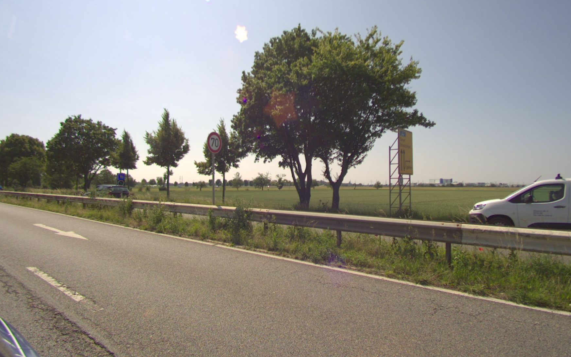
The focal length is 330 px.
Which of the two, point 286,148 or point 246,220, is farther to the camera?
point 286,148

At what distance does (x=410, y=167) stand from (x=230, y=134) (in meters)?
15.2

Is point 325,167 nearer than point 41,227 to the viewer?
No

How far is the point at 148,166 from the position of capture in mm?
37992

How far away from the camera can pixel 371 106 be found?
2036 centimetres

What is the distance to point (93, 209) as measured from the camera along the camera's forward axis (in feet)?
47.4

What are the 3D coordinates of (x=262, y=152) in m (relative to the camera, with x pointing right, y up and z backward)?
(-2.00, 2.16, -27.82)

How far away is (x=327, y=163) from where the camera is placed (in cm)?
2189

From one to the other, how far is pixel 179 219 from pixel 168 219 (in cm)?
50

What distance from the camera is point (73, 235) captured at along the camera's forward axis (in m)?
8.86

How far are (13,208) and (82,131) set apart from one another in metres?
33.4

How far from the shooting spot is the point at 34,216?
13.9 m

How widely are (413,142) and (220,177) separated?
1969 cm

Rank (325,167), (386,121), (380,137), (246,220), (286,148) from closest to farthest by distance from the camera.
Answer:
(246,220) < (386,121) < (325,167) < (380,137) < (286,148)

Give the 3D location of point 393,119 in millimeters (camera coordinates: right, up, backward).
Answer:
(6333, 3333, -19332)

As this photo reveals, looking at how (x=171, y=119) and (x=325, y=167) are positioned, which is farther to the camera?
(x=171, y=119)

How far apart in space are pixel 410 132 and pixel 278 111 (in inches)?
316

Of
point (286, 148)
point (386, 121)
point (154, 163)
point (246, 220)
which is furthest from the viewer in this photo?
point (154, 163)

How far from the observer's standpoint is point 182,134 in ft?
126

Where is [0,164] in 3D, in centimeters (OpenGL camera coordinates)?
(-6897, 334, -7576)

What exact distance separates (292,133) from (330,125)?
308cm

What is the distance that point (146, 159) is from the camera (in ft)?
123

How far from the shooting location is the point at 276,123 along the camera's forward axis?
23.4 meters
